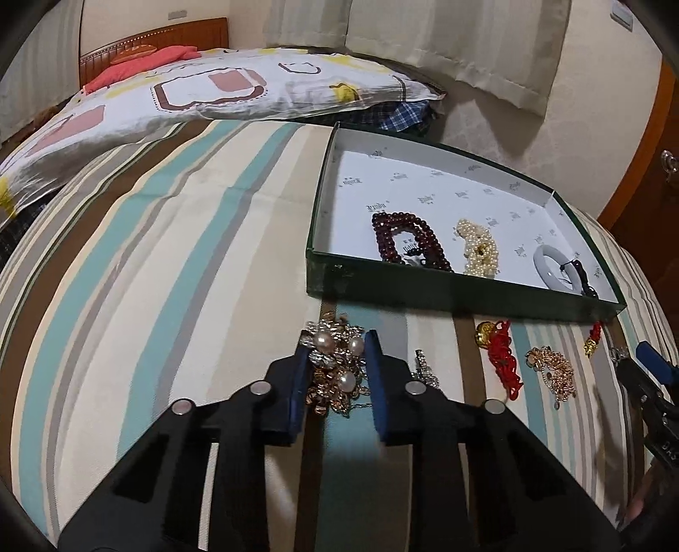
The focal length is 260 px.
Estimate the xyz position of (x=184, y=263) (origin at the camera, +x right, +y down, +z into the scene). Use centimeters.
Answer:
(-10.1, -0.7, 14.9)

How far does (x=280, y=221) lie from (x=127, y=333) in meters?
0.13

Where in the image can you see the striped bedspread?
(169, 254)

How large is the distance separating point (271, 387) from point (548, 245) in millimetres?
291

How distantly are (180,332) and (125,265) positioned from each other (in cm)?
7.7

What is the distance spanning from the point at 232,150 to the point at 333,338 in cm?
24.3

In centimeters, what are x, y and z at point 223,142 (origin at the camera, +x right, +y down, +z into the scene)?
(-14.1, -16.0, 26.8)

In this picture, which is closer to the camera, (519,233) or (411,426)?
(411,426)

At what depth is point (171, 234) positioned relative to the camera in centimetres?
16.3

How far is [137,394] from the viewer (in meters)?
0.09

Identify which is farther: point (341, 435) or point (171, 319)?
point (171, 319)

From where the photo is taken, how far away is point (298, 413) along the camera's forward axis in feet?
0.23

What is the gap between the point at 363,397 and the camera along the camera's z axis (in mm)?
116

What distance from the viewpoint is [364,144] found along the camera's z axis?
10.77 inches

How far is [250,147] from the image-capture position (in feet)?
0.86

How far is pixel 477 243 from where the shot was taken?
0.588 ft

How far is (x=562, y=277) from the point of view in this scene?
201 mm

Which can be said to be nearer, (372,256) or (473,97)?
(372,256)

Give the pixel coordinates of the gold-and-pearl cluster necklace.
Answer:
[337, 367]
